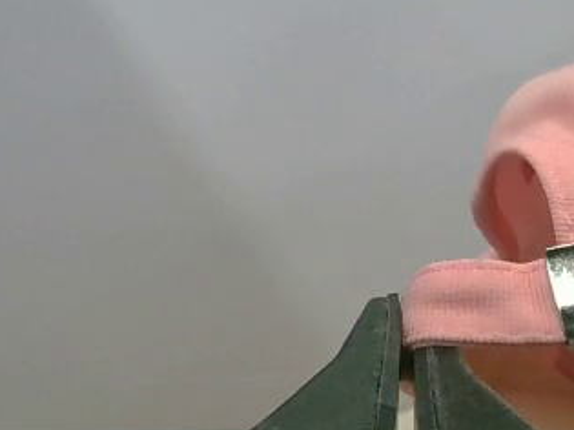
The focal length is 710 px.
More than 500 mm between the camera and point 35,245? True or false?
True.
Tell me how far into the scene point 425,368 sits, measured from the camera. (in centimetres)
Roughly 10.5 cm.
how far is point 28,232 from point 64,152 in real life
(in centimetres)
Roughly 7.9 cm.
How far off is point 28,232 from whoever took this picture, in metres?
Roughly 0.660 m.
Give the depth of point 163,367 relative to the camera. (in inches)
Roughly 27.4 in.
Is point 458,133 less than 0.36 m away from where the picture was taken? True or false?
False.
